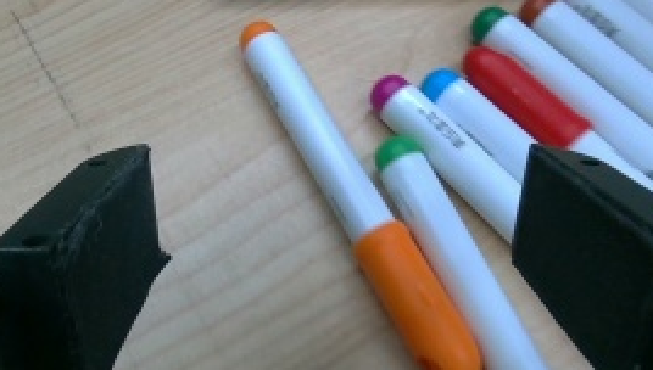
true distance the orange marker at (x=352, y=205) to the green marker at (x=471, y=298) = 42 mm.
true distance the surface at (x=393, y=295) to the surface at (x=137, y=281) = 75 mm.
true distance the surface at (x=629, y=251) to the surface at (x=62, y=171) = 161 mm.
